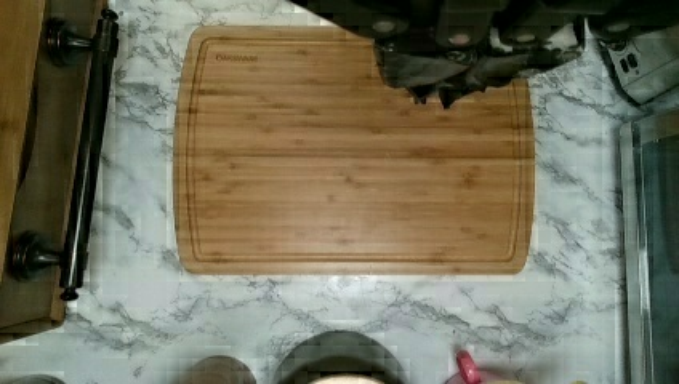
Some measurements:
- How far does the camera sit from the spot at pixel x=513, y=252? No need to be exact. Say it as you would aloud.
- Twenty-three inches
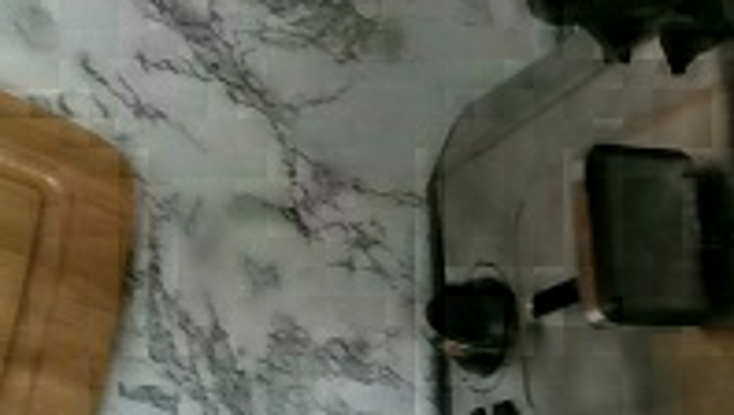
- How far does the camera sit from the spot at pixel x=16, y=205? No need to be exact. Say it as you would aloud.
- Thirteen inches
